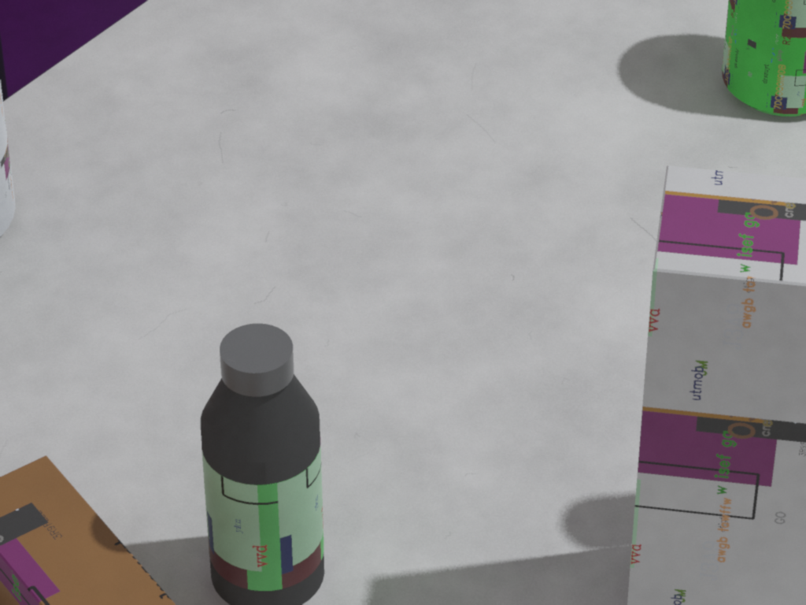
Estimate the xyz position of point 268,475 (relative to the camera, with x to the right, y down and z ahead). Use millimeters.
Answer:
(-55, 71, 1141)

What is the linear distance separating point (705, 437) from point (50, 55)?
201.1 centimetres

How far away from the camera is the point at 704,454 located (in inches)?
43.16

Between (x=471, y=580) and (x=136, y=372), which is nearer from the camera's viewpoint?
(x=471, y=580)

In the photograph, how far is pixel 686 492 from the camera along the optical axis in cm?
111.2

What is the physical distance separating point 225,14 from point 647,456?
516mm

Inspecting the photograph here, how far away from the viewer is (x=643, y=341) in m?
1.326

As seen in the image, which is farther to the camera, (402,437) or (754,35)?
(754,35)

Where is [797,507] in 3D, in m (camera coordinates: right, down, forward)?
(0.158, 0.082, 1.108)

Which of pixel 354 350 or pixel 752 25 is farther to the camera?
pixel 752 25

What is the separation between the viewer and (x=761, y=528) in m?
1.119

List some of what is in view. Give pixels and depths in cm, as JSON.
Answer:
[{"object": "bottle", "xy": [262, 473], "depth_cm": 114.0}]

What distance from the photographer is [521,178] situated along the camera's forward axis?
141.9cm

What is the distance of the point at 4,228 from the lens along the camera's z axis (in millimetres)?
1378

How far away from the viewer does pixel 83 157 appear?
4.701 ft

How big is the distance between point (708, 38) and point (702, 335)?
483 mm

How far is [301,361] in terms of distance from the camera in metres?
1.317

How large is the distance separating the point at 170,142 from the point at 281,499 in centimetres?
34.0
